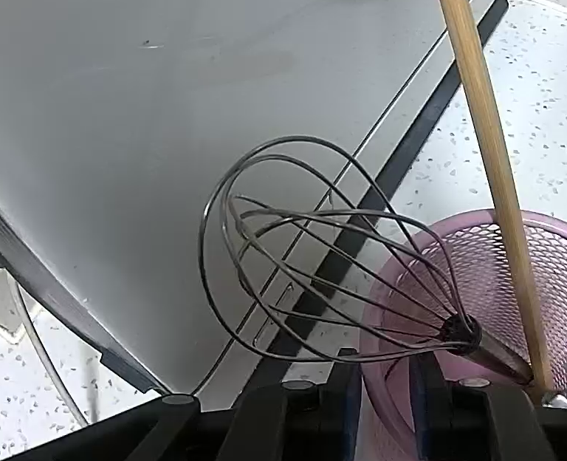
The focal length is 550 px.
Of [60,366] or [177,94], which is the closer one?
[177,94]

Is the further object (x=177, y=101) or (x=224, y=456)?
(x=177, y=101)

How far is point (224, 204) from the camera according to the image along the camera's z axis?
13.2cm

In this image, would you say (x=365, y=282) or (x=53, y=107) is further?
(x=365, y=282)

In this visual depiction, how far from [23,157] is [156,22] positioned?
0.03m

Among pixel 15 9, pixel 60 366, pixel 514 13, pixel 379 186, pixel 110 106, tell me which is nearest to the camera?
pixel 15 9

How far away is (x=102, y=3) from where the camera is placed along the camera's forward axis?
0.07m

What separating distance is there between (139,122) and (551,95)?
0.28 m

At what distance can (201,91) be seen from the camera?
0.10 metres

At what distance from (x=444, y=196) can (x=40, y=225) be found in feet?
0.70

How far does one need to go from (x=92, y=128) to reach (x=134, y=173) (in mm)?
16

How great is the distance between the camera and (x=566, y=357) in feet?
0.67

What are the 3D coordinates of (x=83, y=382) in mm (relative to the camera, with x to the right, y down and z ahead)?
(-89, 65, 219)

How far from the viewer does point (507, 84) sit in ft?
0.97

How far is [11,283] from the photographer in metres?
0.22

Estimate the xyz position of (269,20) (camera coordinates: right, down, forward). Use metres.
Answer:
(-0.004, -0.045, 0.112)

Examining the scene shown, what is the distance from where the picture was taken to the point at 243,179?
0.13 meters

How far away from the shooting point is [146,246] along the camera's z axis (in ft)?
0.36

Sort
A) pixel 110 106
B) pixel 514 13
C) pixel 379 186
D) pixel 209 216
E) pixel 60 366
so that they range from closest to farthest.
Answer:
pixel 110 106, pixel 209 216, pixel 60 366, pixel 379 186, pixel 514 13

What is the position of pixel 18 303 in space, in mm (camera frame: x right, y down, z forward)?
(-122, 33, 224)

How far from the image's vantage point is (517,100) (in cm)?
28.7

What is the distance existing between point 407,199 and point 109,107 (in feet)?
0.64

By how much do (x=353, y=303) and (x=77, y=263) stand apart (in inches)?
6.13
